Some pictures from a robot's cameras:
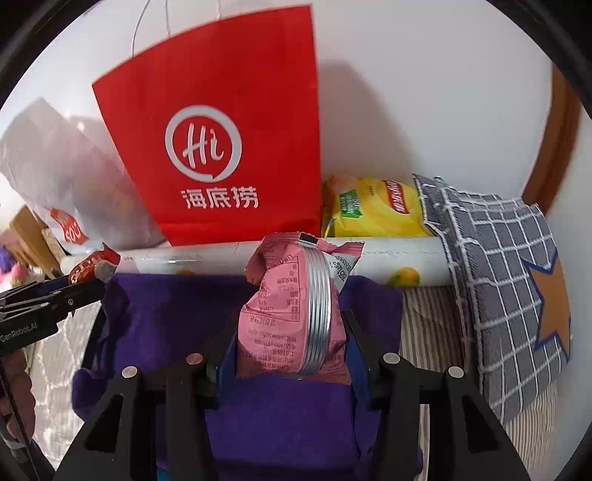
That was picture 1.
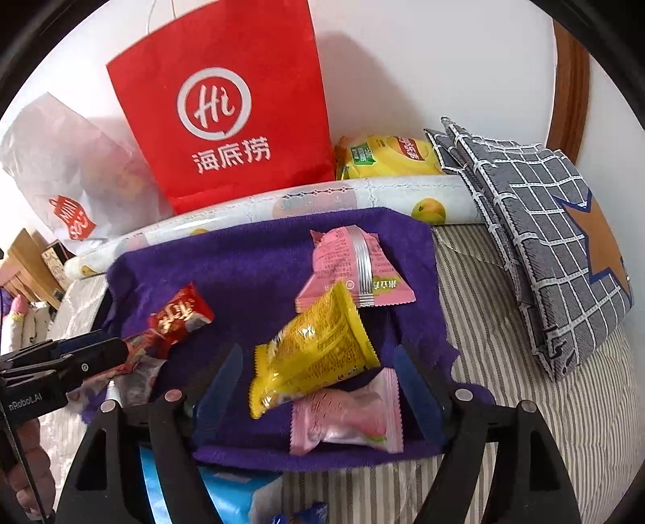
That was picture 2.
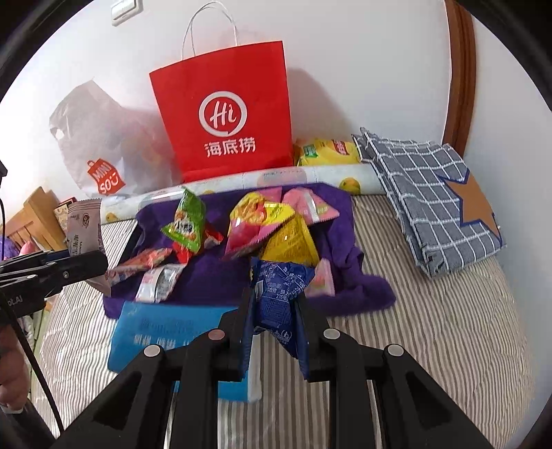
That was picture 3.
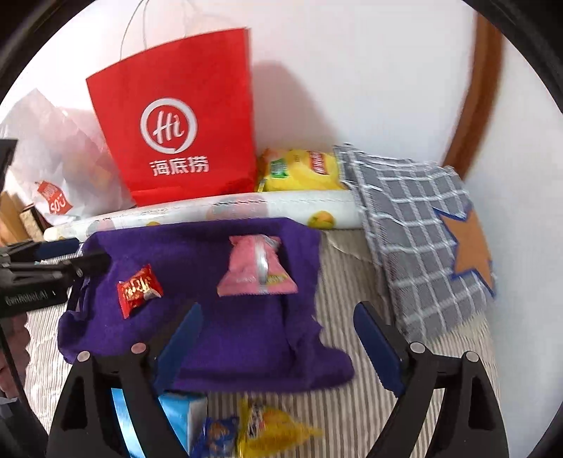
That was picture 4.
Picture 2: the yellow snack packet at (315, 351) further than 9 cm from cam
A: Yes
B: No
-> A: Yes
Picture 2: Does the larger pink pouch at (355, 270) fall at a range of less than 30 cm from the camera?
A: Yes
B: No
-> A: Yes
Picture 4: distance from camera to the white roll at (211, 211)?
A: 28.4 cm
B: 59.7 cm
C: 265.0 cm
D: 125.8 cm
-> A: 28.4 cm
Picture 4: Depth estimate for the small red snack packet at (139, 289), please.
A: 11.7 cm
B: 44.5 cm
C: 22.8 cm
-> C: 22.8 cm
